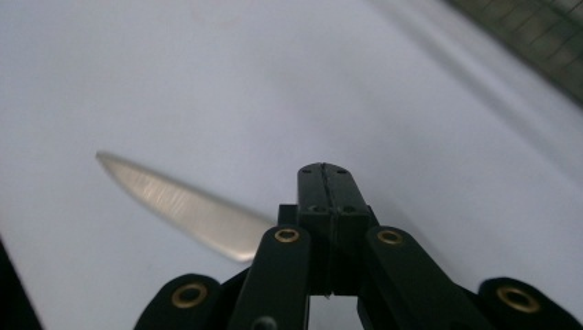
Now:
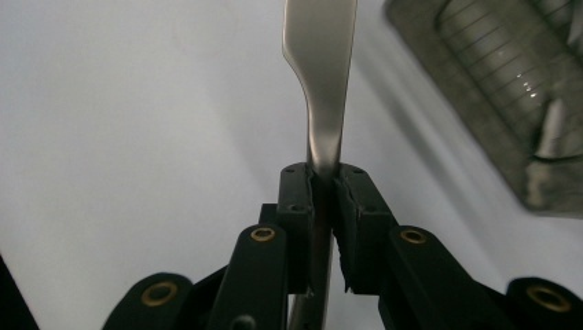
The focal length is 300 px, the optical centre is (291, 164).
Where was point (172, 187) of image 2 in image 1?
[200, 157]
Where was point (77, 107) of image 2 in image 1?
[97, 93]
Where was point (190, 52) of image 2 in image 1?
[209, 28]
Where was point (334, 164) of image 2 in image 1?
moved
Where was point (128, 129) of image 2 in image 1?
[150, 106]
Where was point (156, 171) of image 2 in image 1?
[181, 143]
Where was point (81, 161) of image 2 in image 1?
[101, 144]
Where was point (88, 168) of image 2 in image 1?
[108, 150]
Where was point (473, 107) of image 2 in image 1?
[517, 24]
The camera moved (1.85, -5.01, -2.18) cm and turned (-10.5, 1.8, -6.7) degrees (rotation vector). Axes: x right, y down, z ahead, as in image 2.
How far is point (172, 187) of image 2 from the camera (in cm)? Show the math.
In image 1: (200, 157)
Lens distortion: small
Corrected for the turn = (200, 157) rotated by (10.5, -1.8, 6.7) degrees = (192, 89)
Disparity in y = 89 - 187 = -98 px
Pixels from centre = 89 - 164 = -75 px
Depth = (focal length * move down - pixels from centre * move ahead) / disparity = (300 * (-5.01) - (-75) * (-2.18)) / (-98) = (-1503 - 163.5) / (-98) = -1666.5 / (-98) = 17.0 cm
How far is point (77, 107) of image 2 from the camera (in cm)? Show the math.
In image 1: (97, 93)
Lens distortion: small
Corrected for the turn = (97, 93) rotated by (10.5, -1.8, 6.7) degrees = (83, 4)
Disparity in y = 4 - 107 = -103 px
Pixels from centre = 4 - 164 = -160 px
Depth = (focal length * move down - pixels from centre * move ahead) / disparity = (300 * (-5.01) - (-160) * (-2.18)) / (-103) = (-1503 - 348.8) / (-103) = -1851.8 / (-103) = 18.0 cm
